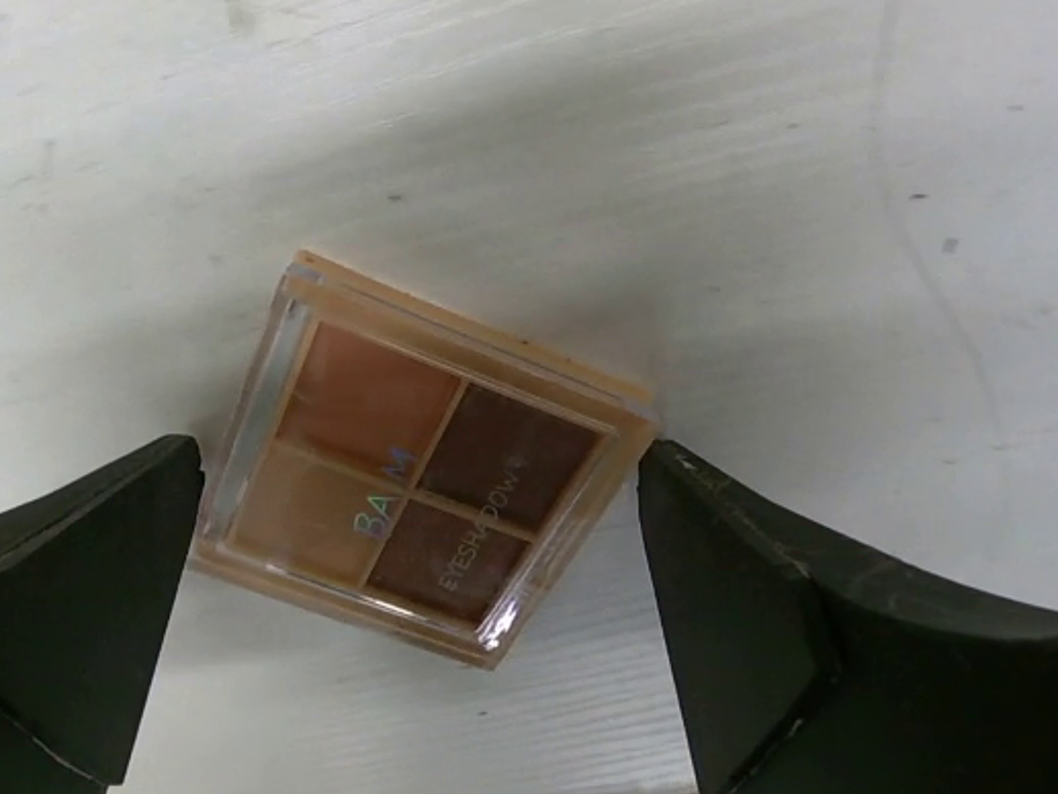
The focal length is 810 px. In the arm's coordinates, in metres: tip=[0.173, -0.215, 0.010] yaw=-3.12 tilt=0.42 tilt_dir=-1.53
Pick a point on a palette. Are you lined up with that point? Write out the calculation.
Palette: at (424, 490)
Spot straight below the gripper: (413, 456)
Gap right in the image ≈ 0.002 m
Gap up in the image ≈ -0.007 m
Image right, in the arm's axes = (cos(yaw), sin(yaw)) = (cos(-3.12), sin(-3.12)) = (-1.000, -0.022)
Image up, in the arm's axes = (-sin(yaw), cos(yaw)) = (0.022, -1.000)
Move = gap right · image right + gap up · image up = 0.002 · (-1.000, -0.022) + (-0.007) · (0.022, -1.000) = (-0.002, 0.007) m
Target = tip + move = (0.173, -0.215) + (-0.002, 0.007) = (0.171, -0.208) m
Length of the move = √((-0.002)² + 0.007²) = 0.007 m
Lined up (within 0.02 m)? 0.007 < 0.02, so yes
